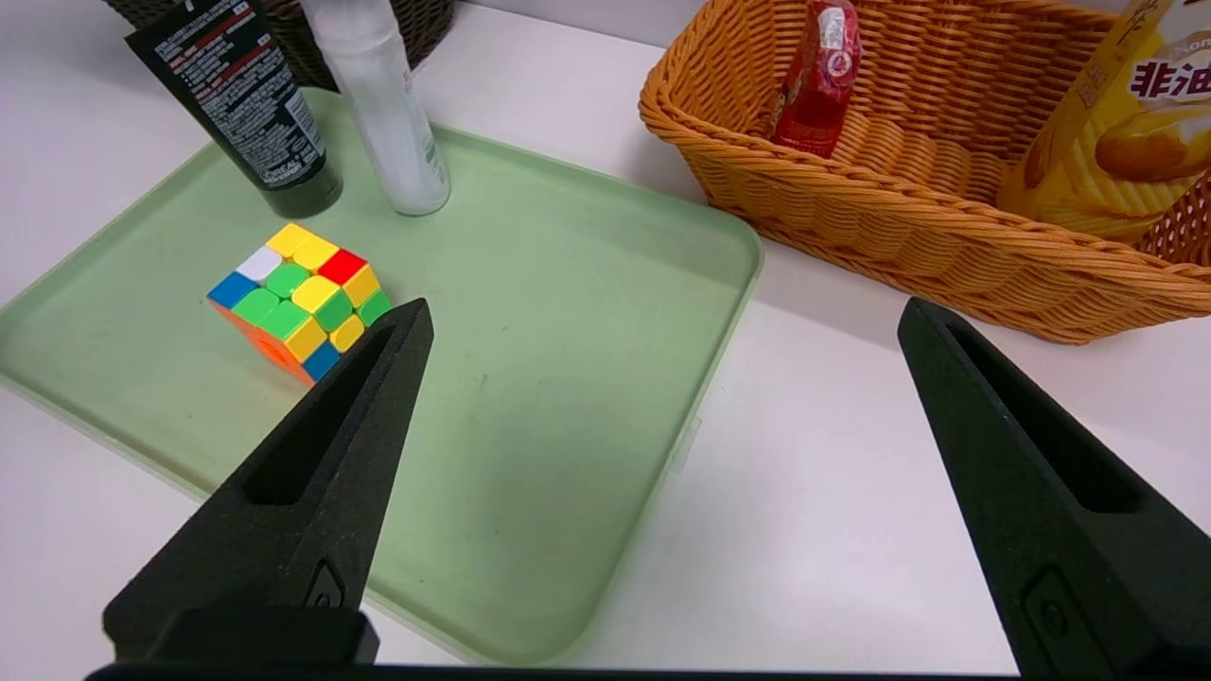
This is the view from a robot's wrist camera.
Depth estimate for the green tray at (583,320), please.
Looks like 0.347 meters.

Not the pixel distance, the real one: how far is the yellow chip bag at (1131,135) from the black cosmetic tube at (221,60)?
~0.434 meters

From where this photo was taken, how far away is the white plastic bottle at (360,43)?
Around 0.291 meters.

